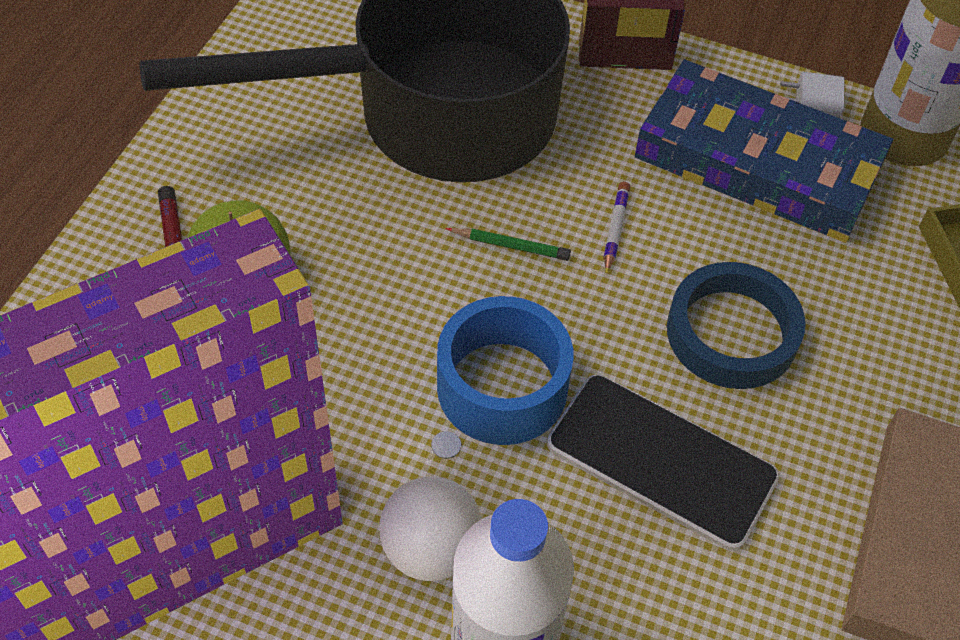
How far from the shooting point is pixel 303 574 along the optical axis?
813mm

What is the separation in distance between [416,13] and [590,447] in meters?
0.42

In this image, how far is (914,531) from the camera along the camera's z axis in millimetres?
811

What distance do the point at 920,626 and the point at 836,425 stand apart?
0.542 feet

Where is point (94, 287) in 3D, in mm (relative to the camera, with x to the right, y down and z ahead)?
(-189, -16, 605)

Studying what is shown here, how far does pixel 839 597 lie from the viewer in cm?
81.6

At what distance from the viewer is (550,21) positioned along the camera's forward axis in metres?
1.02

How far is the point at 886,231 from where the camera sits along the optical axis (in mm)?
995

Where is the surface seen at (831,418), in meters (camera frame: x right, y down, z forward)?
(0.254, 0.071, 0.894)

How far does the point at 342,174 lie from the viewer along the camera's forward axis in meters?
1.01

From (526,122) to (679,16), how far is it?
177 mm

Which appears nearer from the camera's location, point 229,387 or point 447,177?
point 229,387

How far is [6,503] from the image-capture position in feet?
2.00

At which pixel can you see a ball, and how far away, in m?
[427, 526], 0.766 m

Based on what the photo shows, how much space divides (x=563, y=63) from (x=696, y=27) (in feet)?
5.32

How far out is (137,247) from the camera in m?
0.96

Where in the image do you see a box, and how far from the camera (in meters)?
(630,33), 1.057 meters

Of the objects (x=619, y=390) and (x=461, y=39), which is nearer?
(x=619, y=390)

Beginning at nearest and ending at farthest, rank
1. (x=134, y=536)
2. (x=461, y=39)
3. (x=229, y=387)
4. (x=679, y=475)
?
(x=229, y=387)
(x=134, y=536)
(x=679, y=475)
(x=461, y=39)
